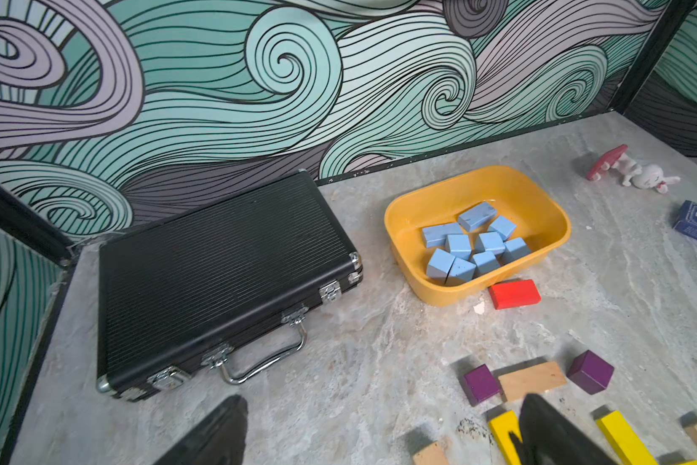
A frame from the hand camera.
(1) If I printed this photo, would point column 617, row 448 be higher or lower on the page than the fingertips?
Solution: lower
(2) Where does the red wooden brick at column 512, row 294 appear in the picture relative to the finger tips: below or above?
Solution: above
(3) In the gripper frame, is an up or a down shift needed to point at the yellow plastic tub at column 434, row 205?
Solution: down
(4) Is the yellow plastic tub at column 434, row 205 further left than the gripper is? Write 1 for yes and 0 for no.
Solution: 0
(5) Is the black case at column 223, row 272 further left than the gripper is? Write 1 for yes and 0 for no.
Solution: 1
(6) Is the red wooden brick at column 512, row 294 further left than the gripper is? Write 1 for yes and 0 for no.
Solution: 0
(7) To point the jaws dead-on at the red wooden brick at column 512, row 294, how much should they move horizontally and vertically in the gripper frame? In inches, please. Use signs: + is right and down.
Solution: 7.0, 5.8
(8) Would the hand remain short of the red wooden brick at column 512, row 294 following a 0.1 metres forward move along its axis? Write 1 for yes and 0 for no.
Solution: 1
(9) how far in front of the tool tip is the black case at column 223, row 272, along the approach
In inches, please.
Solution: 9.4
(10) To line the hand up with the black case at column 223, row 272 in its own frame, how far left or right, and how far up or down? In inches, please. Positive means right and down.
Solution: -7.8, 4.0
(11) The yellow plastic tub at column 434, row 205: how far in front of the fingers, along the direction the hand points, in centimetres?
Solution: 38.1
